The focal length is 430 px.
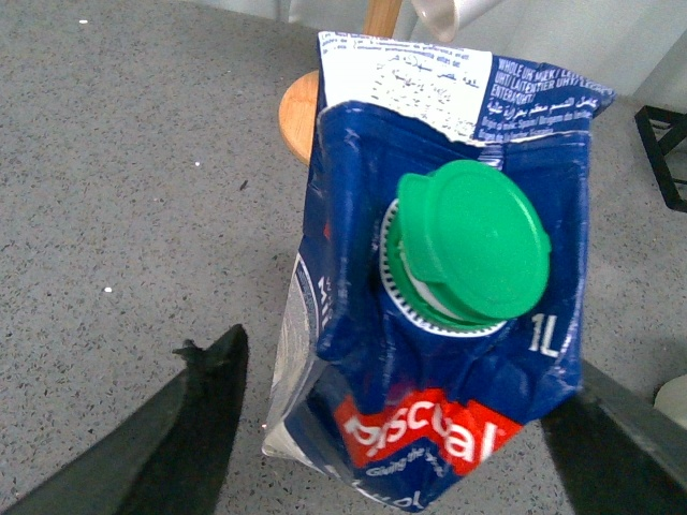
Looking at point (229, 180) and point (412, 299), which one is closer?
point (412, 299)

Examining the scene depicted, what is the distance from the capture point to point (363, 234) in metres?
0.074

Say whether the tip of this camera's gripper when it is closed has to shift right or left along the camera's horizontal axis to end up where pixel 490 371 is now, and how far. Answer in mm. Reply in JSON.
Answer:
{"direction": "right", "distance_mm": 17}

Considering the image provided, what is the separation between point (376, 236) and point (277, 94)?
34.6 centimetres

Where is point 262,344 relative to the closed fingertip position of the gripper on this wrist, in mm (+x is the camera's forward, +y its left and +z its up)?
(161, 60, -31)

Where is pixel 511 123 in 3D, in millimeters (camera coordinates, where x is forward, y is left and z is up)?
(89, -35, 29)

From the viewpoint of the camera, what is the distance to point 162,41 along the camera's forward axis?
1.289 ft

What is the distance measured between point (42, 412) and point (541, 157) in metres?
0.260

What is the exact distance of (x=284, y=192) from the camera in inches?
12.87

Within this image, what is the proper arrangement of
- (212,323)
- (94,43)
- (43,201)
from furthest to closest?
(94,43) → (43,201) → (212,323)

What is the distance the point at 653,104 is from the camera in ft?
1.616

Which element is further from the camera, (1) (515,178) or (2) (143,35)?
(2) (143,35)

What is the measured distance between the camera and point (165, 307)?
0.865 ft

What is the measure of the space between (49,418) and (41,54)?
1.012 feet

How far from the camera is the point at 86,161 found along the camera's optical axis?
310 millimetres

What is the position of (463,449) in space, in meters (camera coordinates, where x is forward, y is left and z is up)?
(0.083, -0.023, -0.036)

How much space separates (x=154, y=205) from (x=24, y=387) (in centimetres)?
13.5

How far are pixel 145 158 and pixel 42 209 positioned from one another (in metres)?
0.077

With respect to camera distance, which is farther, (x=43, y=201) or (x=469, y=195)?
(x=43, y=201)

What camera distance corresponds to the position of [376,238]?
0.075 meters

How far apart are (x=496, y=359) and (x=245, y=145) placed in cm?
30.8

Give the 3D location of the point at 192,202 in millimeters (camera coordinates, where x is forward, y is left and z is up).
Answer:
(307, 108, 45)

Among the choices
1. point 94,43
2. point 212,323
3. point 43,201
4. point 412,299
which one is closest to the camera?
point 412,299

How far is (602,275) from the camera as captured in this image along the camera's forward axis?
0.341 meters

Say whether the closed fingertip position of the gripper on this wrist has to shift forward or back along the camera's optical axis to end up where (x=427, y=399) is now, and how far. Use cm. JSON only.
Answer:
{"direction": "back", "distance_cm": 2.1}

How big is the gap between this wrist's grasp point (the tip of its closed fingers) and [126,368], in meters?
0.197

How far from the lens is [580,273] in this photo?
0.078 meters
